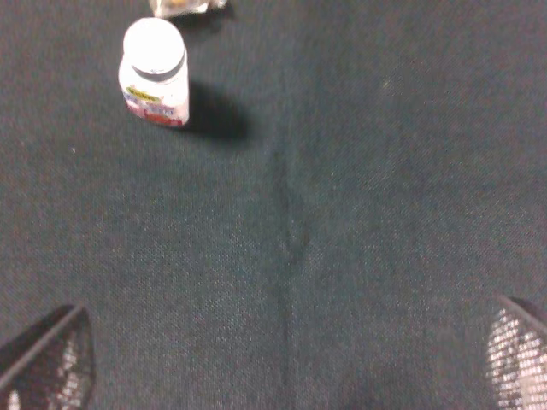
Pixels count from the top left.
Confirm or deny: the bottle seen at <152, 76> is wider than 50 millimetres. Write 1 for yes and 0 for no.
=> 0
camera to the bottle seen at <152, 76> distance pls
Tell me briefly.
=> Roughly 277 millimetres from the viewpoint.
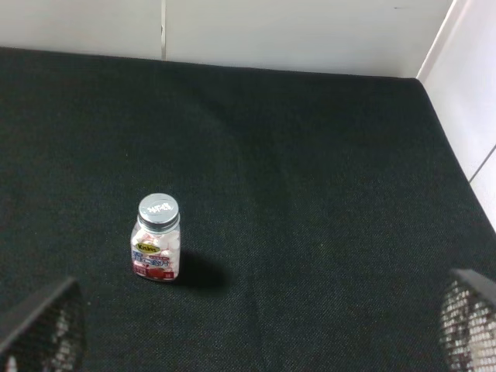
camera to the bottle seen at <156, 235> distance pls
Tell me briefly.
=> Roughly 372 millimetres from the viewpoint.
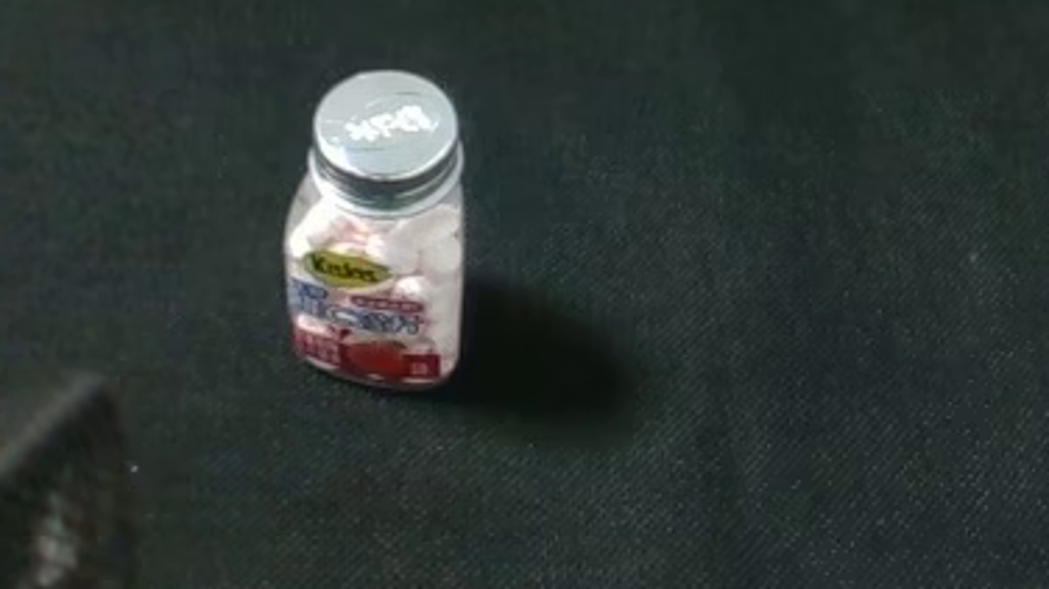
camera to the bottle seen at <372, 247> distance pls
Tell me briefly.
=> Roughly 376 millimetres from the viewpoint.
